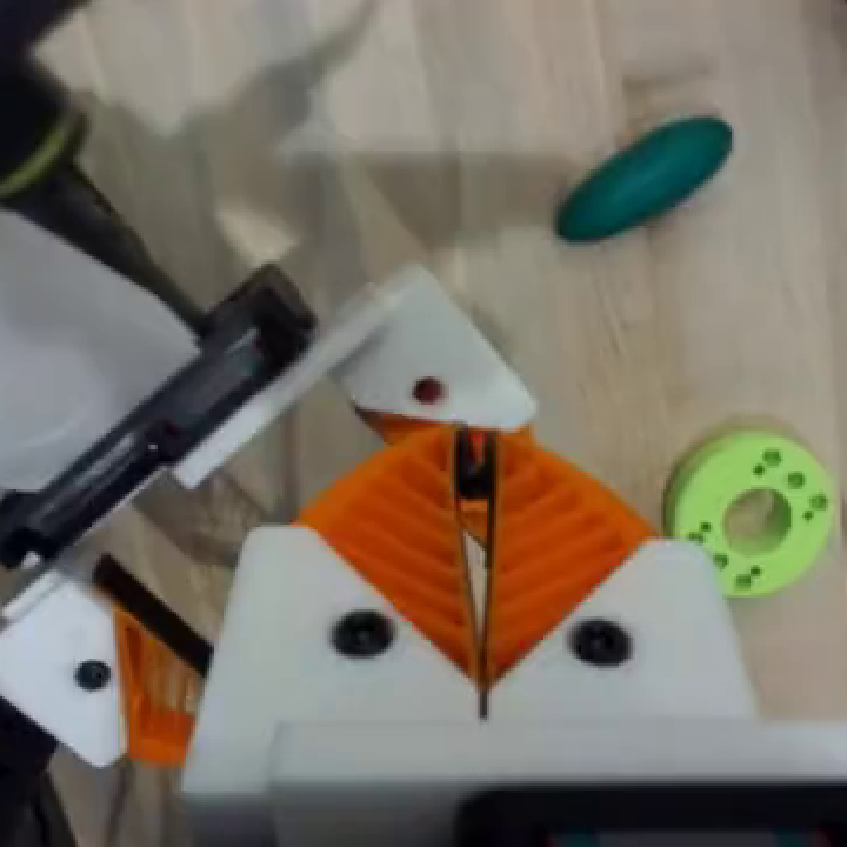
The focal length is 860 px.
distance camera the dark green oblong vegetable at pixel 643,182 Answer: 38.7 cm
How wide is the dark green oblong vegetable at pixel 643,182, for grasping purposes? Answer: 3.5 cm
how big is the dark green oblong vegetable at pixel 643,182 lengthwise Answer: 9.0 cm
